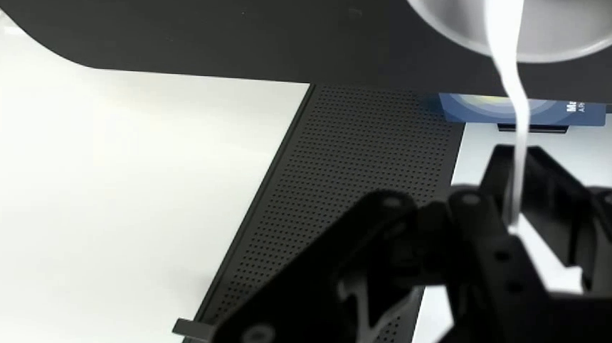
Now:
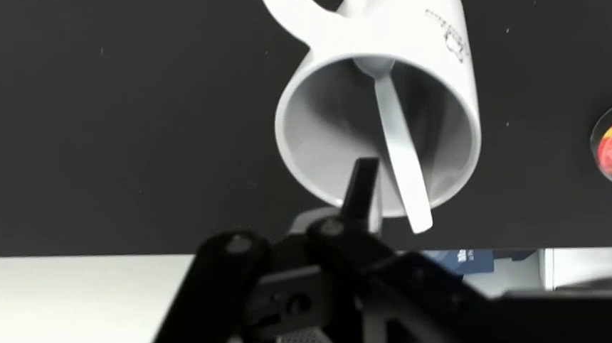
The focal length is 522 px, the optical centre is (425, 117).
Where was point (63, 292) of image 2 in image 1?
[192, 106]
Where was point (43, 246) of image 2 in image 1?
[159, 63]
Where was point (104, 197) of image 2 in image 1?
[209, 18]
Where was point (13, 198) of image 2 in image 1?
[126, 13]
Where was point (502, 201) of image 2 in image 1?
out of view
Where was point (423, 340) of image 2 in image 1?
on the gripper
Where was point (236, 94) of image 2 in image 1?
out of view
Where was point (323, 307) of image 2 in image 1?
on the gripper
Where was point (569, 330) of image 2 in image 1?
on the gripper
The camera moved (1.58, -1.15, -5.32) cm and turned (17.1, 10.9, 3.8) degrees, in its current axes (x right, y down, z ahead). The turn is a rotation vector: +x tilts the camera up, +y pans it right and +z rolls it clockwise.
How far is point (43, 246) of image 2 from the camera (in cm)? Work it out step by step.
Same point in image 1: (159, 63)
Lens distortion: small
With the camera's turn undone = (159, 63) rotated by (-17.1, -10.9, -3.8) degrees = (13, 248)
Shift in x = 13 - 43 = -30 px
Pixels from centre = 13 - 425 = -412 px
Depth = (focal length * move right - pixels from centre * move ahead) / shift = (522 * 1.58 - (-412) * (-5.32)) / (-30) = (824.76 - 2191.84) / (-30) = -1367.08 / (-30) = 45.6 cm
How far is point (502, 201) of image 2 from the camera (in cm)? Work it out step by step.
Same point in image 1: out of view, so can't triangulate
Depth: about 39.7 cm
